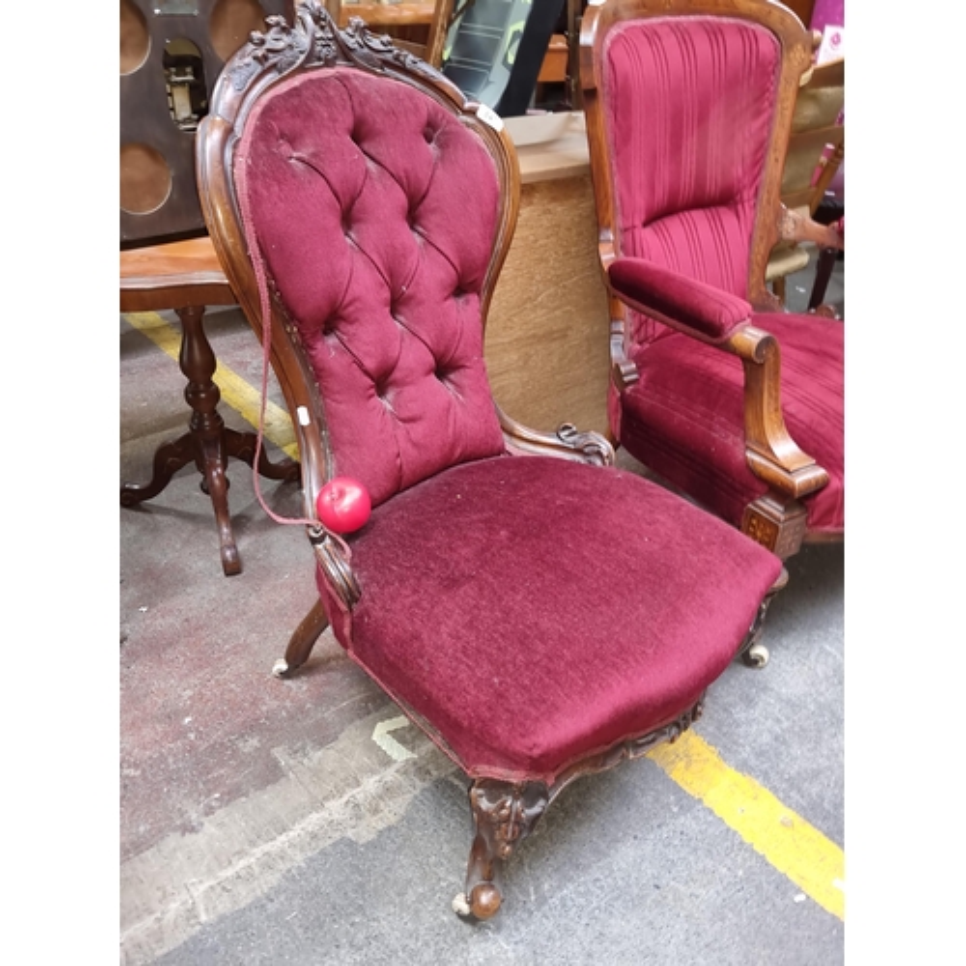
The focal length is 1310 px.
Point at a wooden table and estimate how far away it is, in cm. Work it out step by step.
Location: (198, 362)
Opposite edges: (167, 242), (228, 574)
Size in pixels = sqrt((228 - 167)^2 + (574 - 242)^2) = 338 px
Real size: about 54.6 cm
Distance = focal length * real size / size in pixels = 1310 * 54.6 / 338 = 211.6 cm
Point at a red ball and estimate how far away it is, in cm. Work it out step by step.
Location: (342, 505)
Opposite edges: (339, 532), (348, 478)
Size in pixels = sqrt((348 - 339)^2 + (532 - 478)^2) = 55 px
Real size: about 6.9 cm
Distance = focal length * real size / size in pixels = 1310 * 6.9 / 55 = 164.3 cm
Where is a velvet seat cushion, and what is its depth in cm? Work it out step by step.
Location: (547, 607)
Opposite edges: (335, 619), (764, 596)
Size in pixels = sqrt((764 - 335)^2 + (619 - 596)^2) = 430 px
Real size: about 52.8 cm
Distance = focal length * real size / size in pixels = 1310 * 52.8 / 430 = 160.9 cm
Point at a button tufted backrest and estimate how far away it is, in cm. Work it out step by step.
Location: (377, 265)
Opposite edges: (331, 68), (427, 474)
Size in pixels = sqrt((427 - 331)^2 + (474 - 68)^2) = 417 px
Real size: about 55.6 cm
Distance = focal length * real size / size in pixels = 1310 * 55.6 / 417 = 174.7 cm
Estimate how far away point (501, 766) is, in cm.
151.6
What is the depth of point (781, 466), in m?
1.925
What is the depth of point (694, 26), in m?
2.211
